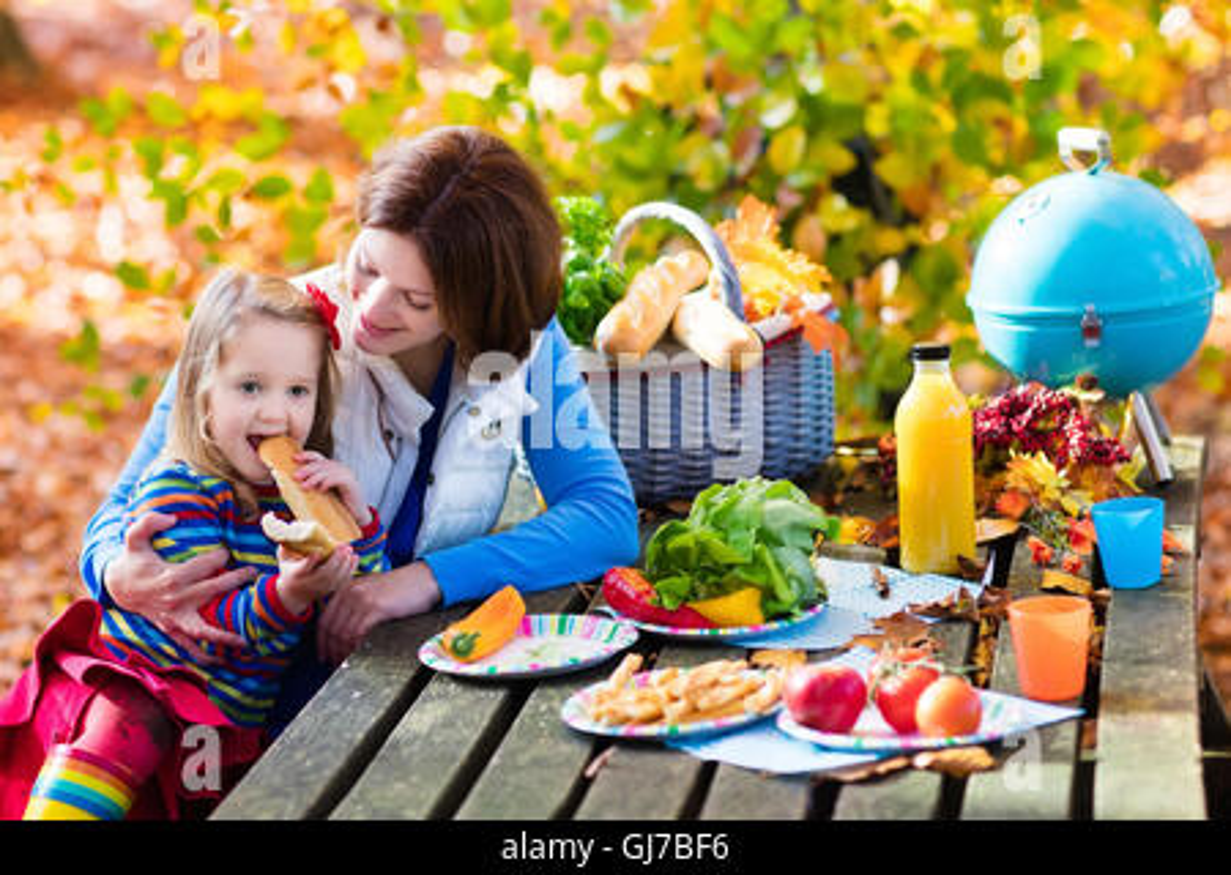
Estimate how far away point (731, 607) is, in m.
2.214
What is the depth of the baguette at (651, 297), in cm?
285.7
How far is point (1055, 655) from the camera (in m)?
1.924
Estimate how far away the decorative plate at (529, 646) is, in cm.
215.0
